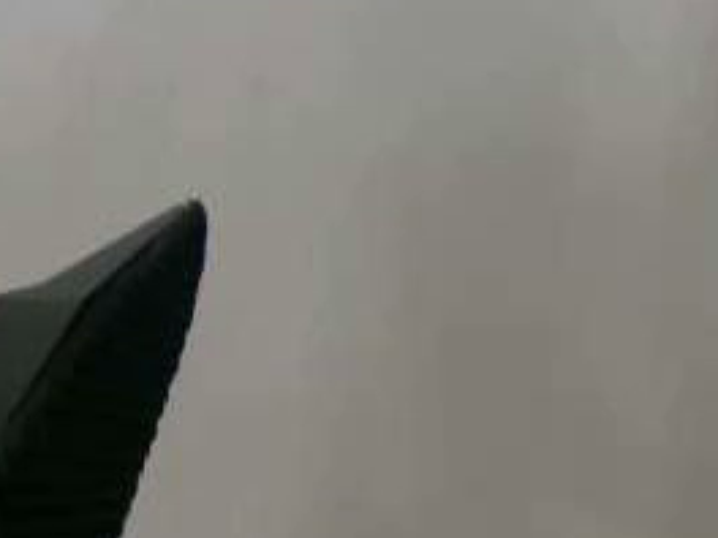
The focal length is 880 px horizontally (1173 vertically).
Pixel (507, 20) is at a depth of 42 cm.
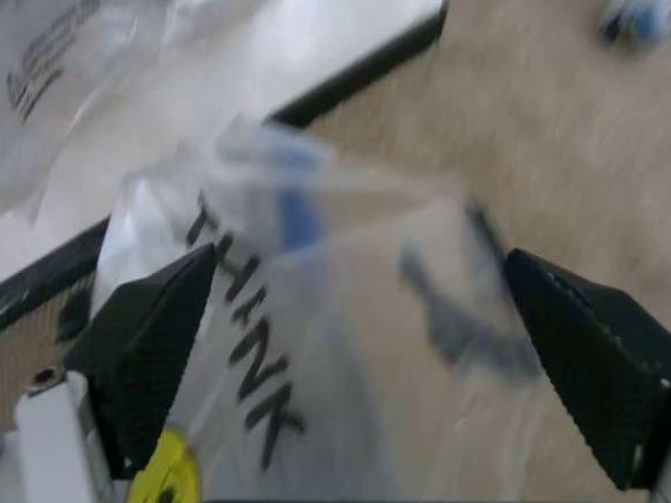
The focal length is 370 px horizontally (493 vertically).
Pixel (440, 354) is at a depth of 46 cm.
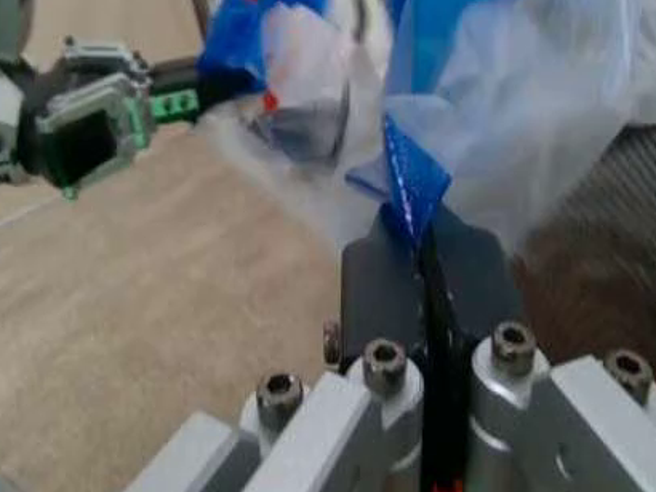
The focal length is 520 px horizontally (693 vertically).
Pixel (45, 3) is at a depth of 196 cm.
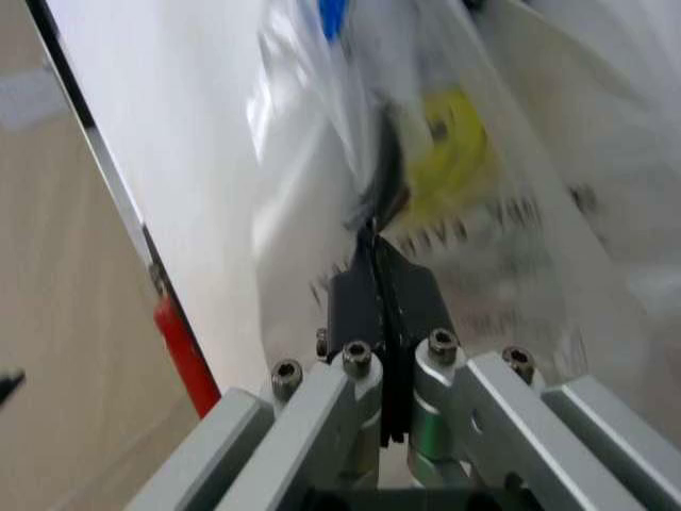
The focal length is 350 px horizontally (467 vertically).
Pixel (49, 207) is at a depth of 180 cm.
